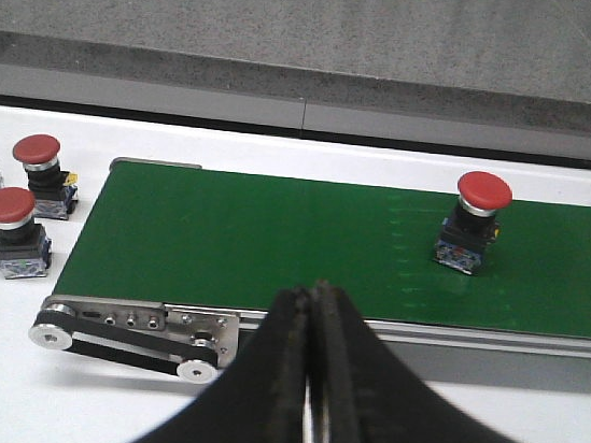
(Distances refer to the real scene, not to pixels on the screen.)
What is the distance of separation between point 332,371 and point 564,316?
36.2cm

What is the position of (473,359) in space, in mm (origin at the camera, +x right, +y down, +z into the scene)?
(147, 114, 440)

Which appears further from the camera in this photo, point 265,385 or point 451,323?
point 451,323

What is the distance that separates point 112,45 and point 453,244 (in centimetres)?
41.4

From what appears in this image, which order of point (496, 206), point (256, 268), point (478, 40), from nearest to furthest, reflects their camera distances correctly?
1. point (496, 206)
2. point (256, 268)
3. point (478, 40)

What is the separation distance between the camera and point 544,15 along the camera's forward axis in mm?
769

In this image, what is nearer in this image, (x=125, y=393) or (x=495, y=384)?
(x=125, y=393)

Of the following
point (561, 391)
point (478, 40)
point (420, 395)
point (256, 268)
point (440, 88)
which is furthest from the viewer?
point (478, 40)

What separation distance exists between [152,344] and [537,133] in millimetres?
495

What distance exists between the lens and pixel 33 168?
1.511 ft

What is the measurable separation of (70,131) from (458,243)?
447 mm

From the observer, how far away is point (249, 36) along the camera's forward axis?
61.4 centimetres

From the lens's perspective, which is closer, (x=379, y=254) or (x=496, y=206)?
(x=496, y=206)

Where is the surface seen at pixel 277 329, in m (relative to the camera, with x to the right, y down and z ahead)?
(-0.003, 0.020, 0.097)

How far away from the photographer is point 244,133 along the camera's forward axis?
0.636m

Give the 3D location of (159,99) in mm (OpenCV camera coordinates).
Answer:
(-159, -143, 620)

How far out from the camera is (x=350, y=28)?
661 millimetres

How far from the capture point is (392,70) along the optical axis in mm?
589

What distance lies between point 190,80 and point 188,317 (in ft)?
1.063

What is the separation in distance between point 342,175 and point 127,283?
295 millimetres

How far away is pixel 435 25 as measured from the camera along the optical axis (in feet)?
2.297

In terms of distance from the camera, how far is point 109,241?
40.2 cm

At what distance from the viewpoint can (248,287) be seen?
38.3 centimetres
